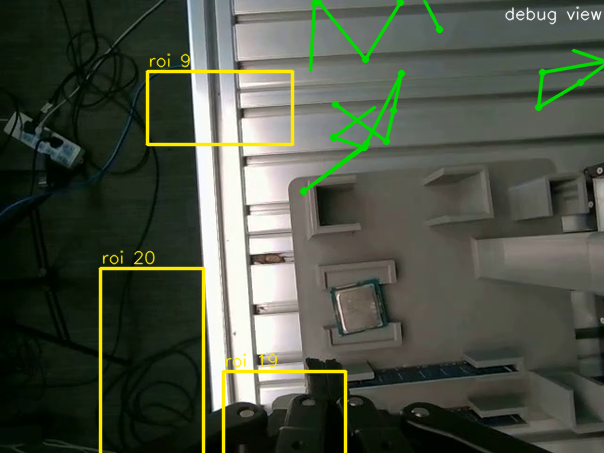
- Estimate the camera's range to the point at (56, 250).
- ~44.7 inches
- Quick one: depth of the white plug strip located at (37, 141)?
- ~43.2 inches
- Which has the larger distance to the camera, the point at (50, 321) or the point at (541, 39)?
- the point at (50, 321)
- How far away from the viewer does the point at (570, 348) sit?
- ~11.6 inches
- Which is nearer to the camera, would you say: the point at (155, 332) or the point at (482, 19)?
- the point at (482, 19)
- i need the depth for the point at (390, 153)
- ~12.0 inches
